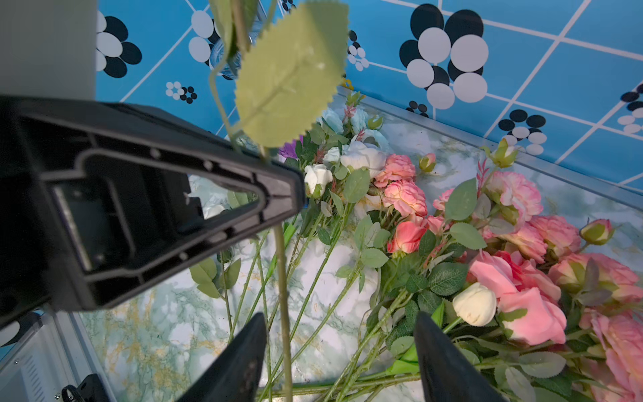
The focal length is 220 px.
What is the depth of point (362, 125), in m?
0.445
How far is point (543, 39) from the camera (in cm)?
29.1
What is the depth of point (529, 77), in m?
0.332
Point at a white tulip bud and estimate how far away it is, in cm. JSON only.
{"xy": [474, 303], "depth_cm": 24.6}
